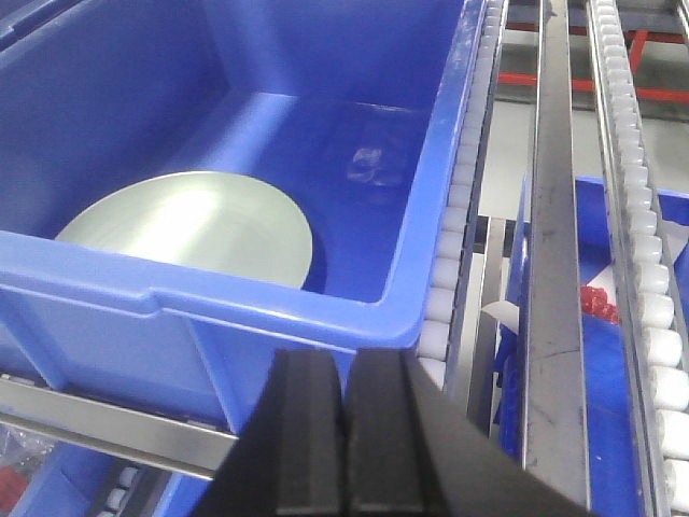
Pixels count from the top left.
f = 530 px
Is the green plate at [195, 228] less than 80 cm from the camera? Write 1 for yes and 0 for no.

1

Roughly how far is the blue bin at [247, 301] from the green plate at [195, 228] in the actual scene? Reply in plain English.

Straight-line distance, the blue bin at [247, 301] to the green plate at [195, 228]: 28.5 cm.

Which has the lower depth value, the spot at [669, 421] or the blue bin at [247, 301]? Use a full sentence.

Looking at the spot at [669, 421] and the blue bin at [247, 301], the camera sits closer to the blue bin at [247, 301].

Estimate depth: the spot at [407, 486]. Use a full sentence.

The range from the camera to the spot at [407, 486] is 7.5 cm.

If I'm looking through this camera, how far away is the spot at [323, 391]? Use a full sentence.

Along the camera's viewing axis, the spot at [323, 391] is 9.6 cm out.

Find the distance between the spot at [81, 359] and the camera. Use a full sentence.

The z-distance from the camera to the spot at [81, 359] is 34.2 cm.

